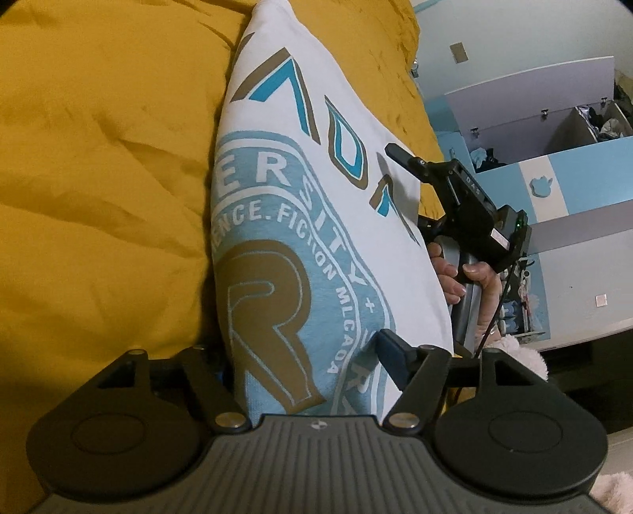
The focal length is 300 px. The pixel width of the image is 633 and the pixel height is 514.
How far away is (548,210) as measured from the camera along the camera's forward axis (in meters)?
1.191

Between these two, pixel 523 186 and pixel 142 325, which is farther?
pixel 523 186

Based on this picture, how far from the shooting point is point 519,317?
144.1 cm

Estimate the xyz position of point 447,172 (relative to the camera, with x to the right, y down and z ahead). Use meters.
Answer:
(0.132, -0.092, 0.276)

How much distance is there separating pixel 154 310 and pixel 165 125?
0.326 ft

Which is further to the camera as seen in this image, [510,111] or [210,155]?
[510,111]

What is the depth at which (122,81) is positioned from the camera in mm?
110

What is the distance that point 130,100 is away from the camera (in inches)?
4.51

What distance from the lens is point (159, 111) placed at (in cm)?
13.1

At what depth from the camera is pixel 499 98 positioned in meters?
1.334

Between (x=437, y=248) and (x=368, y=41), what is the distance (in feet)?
2.149

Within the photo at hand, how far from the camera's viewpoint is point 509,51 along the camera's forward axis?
1.292m

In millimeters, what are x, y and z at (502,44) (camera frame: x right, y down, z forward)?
(1213, -1444, 1269)

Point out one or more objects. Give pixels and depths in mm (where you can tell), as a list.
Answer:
- mustard-yellow quilted comforter (99, 178): 99 mm
- white printed T-shirt (316, 221)

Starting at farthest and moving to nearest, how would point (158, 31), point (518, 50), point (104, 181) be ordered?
point (518, 50), point (158, 31), point (104, 181)

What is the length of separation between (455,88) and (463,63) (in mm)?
227

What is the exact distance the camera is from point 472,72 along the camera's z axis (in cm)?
155.4

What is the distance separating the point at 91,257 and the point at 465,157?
1.910 metres
